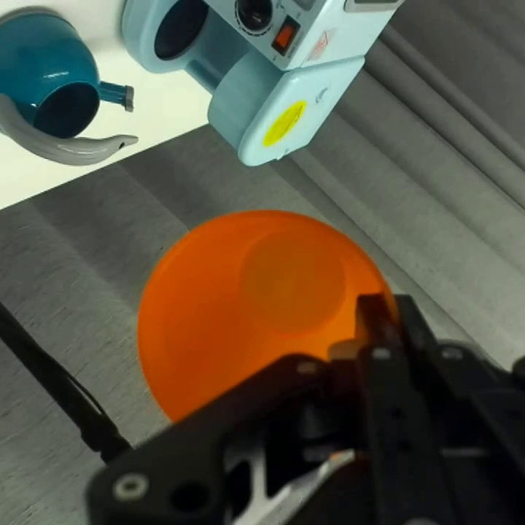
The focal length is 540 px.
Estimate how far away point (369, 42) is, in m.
0.59
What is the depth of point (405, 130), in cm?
177.9
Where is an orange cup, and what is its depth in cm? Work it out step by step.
Position in the image: (259, 281)
Edges: (137, 343), (362, 251)
Apparent size = √((362 − 137)² + (343 − 251)²) = 243 px
Actual size ≈ 8.0 cm
Depth = focal length × actual size ÷ apparent size = 540 × 8.0 ÷ 243 = 17.8 cm
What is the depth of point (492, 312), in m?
1.52
